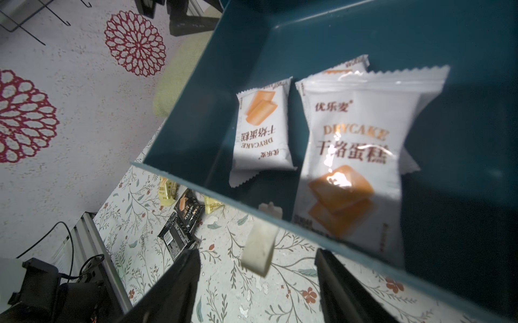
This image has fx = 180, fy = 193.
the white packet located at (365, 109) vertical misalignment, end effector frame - up: 2.7in
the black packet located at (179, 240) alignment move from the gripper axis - left: 5.6in, down: 7.1in
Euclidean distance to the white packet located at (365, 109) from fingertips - 3.5in
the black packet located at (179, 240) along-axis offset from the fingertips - 6.5in
